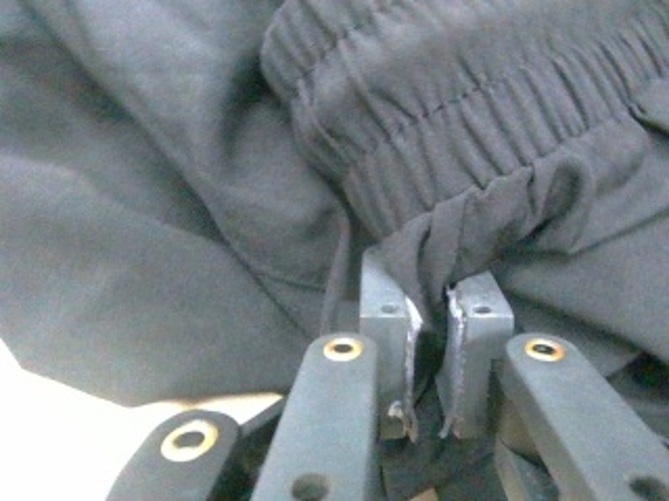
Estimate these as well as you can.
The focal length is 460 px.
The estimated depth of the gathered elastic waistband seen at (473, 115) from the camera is 8.8 centimeters.
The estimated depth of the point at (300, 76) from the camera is 9.8 centimeters.
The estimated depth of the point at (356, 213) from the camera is 10.6 centimeters.
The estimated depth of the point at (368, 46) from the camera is 8.6 centimeters.
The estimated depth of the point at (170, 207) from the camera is 13.0 centimeters.
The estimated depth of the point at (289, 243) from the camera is 11.2 centimeters.
